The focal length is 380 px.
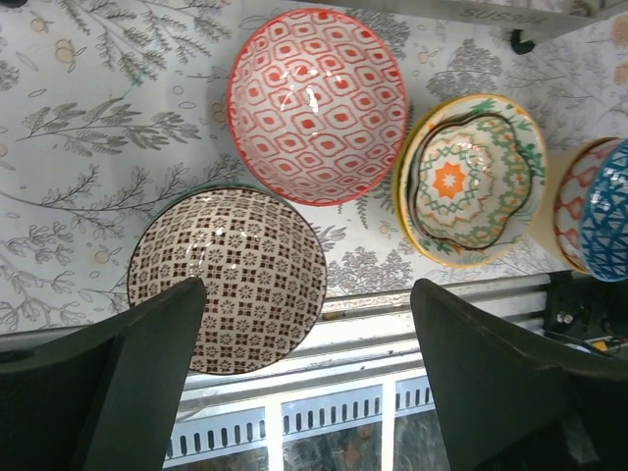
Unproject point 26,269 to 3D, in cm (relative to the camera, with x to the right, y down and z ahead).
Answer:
(-19.6, 2.0, 25.5)

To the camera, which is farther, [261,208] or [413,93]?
[413,93]

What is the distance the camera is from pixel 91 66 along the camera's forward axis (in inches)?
9.60

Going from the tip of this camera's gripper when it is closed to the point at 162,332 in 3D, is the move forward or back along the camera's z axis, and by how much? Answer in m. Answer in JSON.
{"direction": "back", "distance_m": 0.040}

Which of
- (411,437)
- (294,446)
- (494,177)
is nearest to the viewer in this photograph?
(494,177)

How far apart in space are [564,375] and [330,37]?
24.2 cm

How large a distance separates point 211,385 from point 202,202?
0.169 meters

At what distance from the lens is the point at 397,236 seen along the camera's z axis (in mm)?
333

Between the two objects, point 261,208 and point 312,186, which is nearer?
point 261,208

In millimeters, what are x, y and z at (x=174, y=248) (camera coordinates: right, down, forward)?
(-80, 5, 213)

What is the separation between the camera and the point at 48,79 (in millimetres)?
239

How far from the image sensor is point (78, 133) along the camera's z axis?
24.9 cm

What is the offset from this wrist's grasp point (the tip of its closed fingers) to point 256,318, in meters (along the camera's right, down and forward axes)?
(-0.033, 0.029, 0.083)

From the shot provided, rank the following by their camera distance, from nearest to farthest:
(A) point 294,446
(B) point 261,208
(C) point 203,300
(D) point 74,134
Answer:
(C) point 203,300 → (B) point 261,208 → (D) point 74,134 → (A) point 294,446

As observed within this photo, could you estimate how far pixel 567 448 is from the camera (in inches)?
2.49

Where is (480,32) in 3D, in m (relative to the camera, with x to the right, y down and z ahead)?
(0.138, -0.176, 0.319)

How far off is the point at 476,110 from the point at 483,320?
208 mm

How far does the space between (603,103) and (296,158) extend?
321 millimetres

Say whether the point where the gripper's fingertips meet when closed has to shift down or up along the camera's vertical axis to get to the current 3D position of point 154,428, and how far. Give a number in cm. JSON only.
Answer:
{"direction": "down", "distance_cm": 3.4}

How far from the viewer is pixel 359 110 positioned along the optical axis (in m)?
0.278

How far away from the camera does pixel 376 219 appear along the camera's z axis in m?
0.324

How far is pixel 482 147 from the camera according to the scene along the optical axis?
29.5cm

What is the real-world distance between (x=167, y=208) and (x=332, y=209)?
0.140 metres

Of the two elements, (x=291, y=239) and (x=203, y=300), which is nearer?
(x=203, y=300)

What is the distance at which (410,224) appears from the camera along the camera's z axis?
26.5 cm

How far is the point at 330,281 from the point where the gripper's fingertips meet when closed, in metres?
0.175

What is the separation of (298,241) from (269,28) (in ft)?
0.411
